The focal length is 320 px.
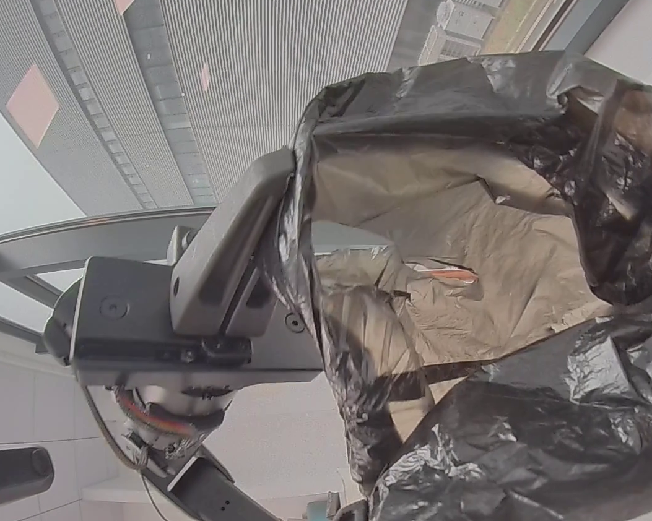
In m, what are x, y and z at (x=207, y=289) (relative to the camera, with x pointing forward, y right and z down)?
(0.098, -0.037, 0.008)

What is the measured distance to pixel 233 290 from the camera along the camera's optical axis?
0.101 metres

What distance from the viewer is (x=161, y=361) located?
105mm

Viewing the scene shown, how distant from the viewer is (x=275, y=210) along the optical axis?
0.283 feet

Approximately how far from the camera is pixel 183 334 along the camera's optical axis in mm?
110

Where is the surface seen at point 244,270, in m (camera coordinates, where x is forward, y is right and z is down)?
(0.097, -0.025, 0.003)

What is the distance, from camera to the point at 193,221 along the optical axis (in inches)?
47.25

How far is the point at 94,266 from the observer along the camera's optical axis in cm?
11.3

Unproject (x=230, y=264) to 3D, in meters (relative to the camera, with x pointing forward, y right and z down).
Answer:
(0.094, -0.028, 0.001)

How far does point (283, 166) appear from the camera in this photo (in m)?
0.081

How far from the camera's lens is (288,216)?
8.2 centimetres

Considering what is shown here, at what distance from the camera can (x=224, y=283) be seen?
9.8cm

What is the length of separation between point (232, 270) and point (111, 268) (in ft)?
0.196
